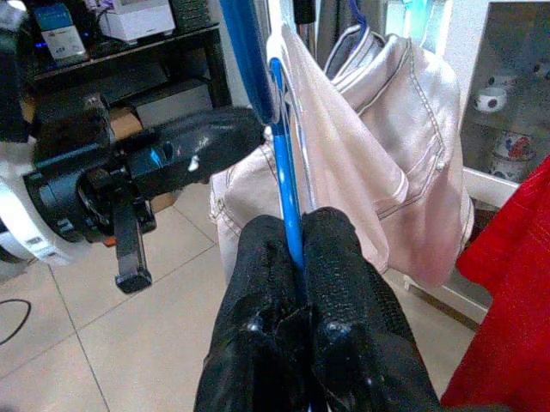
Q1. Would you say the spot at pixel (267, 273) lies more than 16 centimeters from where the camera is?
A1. no

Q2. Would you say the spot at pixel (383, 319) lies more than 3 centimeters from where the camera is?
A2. yes

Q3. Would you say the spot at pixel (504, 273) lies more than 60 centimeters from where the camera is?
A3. no

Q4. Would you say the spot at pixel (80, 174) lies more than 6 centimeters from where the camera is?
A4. yes

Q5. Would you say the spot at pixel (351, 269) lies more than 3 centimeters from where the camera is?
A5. yes

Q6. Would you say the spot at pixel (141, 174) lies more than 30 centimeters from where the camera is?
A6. no

